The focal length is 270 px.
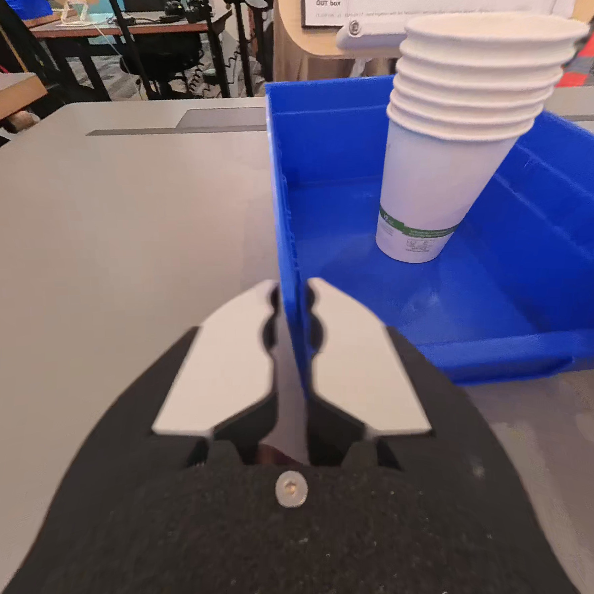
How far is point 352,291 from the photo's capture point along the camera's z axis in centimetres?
23.1

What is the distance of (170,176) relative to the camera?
36.9cm

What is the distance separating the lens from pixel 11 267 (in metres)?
0.261

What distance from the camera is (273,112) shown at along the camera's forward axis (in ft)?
0.916

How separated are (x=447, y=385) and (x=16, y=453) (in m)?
0.237

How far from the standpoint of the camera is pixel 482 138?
0.153m

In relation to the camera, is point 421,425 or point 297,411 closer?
point 421,425

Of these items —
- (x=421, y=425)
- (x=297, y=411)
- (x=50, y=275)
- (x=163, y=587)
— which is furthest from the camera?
(x=50, y=275)

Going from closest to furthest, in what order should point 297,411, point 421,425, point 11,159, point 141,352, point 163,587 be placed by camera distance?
point 163,587 → point 421,425 → point 297,411 → point 141,352 → point 11,159

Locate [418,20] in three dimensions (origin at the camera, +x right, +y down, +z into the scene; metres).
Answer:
(0.066, -0.151, 0.150)

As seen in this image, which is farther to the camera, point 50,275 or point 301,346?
point 50,275

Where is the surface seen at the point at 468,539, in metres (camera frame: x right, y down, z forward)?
(0.027, 0.039, 0.042)

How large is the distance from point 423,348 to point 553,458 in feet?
0.347

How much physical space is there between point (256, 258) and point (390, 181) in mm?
133

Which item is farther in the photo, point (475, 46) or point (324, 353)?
point (475, 46)

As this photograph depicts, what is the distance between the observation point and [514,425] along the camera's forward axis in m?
0.162

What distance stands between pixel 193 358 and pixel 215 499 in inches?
1.65

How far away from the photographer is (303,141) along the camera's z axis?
0.298m

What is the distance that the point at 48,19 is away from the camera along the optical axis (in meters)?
1.869

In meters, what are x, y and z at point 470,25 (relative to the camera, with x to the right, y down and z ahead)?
(0.088, -0.137, 0.140)

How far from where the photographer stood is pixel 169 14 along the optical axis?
1.773 meters

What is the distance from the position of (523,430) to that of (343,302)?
151 mm

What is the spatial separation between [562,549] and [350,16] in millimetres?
448
